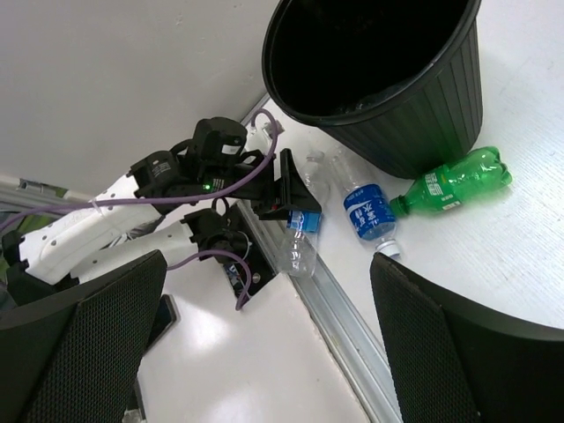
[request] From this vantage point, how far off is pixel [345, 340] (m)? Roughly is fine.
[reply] 0.56 metres.
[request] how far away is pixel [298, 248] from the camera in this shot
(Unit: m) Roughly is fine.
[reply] 0.60 metres.
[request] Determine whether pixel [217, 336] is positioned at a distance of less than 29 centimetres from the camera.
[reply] No.
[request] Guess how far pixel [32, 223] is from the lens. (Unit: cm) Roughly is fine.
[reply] 65 centimetres.
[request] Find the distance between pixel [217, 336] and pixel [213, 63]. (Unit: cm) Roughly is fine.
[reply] 58 centimetres.
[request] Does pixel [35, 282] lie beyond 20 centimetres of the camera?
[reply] Yes.
